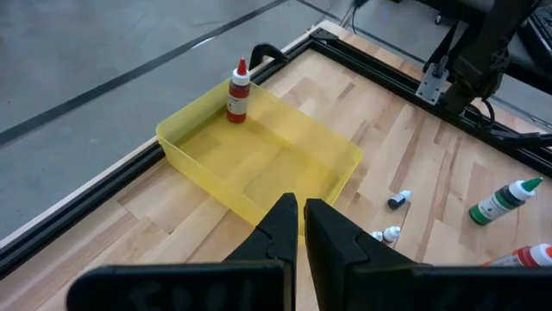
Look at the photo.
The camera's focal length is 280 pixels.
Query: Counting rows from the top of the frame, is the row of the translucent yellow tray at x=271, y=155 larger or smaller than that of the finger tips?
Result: The row number is smaller for the translucent yellow tray at x=271, y=155.
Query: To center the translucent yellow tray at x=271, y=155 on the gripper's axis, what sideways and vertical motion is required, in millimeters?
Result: To line the gripper up with the translucent yellow tray at x=271, y=155 in its own frame, it should move 24 mm left and 102 mm down.
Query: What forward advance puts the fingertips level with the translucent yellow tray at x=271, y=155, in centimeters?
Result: The along-axis distance from the fingertips to the translucent yellow tray at x=271, y=155 works out to 34.9 cm.
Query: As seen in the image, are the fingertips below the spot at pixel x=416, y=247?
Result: No.
